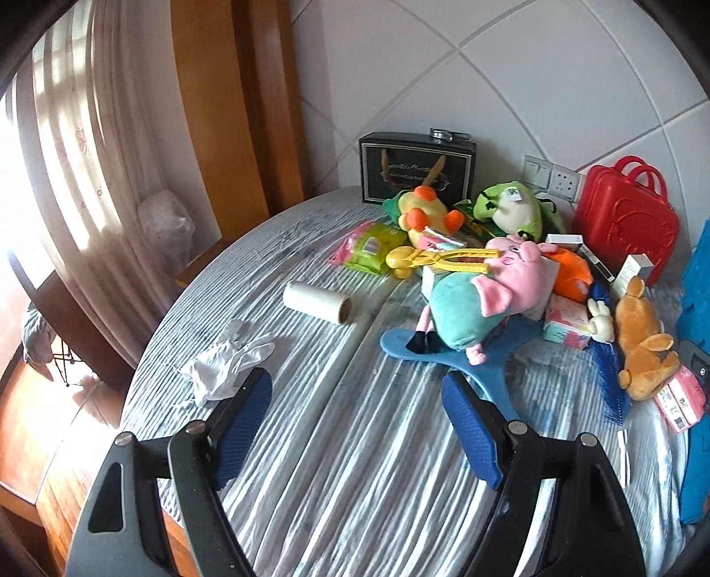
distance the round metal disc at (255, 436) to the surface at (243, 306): Not in frame.
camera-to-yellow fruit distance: Yellow fruit not found.
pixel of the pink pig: (488, 298)
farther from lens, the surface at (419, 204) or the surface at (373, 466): The surface at (419, 204).
